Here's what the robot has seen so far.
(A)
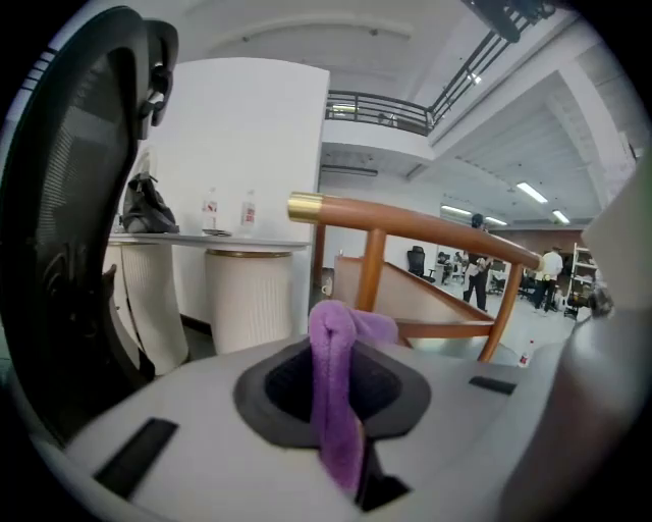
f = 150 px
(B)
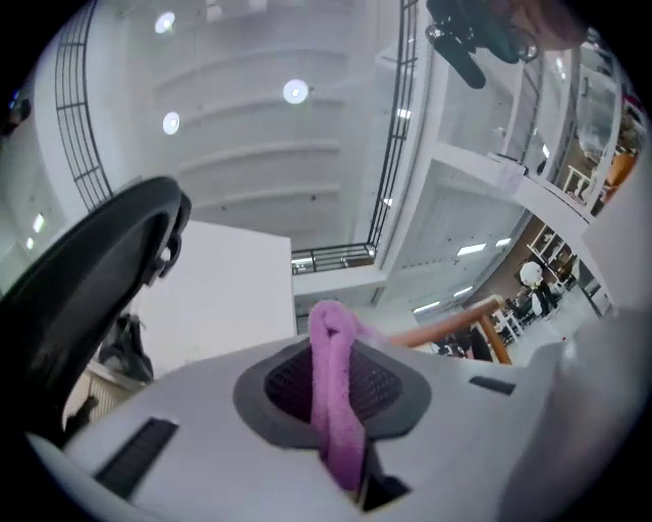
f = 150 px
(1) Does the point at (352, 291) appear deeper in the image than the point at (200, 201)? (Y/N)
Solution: N
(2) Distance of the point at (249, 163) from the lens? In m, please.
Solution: approximately 3.84 meters
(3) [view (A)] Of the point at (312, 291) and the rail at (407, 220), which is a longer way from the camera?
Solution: the point at (312, 291)
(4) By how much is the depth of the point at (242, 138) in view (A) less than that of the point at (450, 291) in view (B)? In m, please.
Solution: 4.29 meters
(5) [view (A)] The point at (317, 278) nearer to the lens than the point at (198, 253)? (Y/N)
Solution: N
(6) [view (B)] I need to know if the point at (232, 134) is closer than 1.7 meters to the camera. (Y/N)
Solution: N
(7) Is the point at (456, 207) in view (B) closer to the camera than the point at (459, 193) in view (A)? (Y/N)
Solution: Y
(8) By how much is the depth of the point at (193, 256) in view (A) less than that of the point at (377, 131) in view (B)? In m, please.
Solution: 2.32 meters
